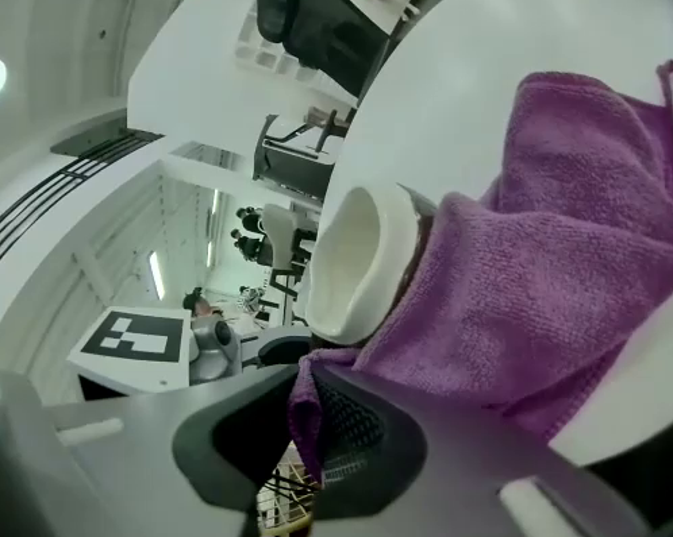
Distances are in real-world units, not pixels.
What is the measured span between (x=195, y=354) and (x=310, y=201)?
9.390ft

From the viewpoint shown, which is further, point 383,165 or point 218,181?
point 218,181

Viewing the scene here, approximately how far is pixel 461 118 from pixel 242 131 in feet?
11.687

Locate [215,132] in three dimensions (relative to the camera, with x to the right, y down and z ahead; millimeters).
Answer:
(-1876, -2218, 2578)

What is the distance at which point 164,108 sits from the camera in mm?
2075

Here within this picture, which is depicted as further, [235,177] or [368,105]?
[235,177]

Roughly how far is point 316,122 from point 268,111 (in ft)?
3.073

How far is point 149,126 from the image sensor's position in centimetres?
220.2

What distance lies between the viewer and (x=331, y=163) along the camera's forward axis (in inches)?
80.39

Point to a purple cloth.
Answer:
(553, 265)

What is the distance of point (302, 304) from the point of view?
121.3 centimetres

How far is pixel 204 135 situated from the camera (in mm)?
2567

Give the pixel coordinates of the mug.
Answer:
[356,265]

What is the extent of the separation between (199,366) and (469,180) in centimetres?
24.4

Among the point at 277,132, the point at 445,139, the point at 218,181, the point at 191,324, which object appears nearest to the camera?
the point at 191,324

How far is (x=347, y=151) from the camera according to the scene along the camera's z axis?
402 millimetres

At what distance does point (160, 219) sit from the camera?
2.868 meters

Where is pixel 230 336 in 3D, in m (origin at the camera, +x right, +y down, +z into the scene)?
(-0.080, 0.053, 0.140)

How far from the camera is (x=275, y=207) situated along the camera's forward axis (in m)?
1.082
